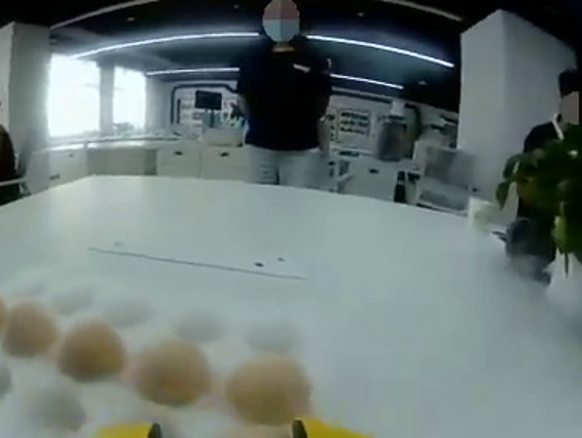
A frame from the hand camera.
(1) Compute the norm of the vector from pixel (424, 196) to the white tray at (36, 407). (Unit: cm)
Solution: about 263.6 centimetres
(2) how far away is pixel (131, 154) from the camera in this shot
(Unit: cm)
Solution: about 306.2 centimetres
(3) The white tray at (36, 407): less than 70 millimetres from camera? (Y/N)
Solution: N
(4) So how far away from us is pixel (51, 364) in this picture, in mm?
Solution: about 137 millimetres
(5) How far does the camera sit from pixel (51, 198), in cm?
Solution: about 65.1 centimetres
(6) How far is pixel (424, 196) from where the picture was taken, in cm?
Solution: about 244.2 centimetres
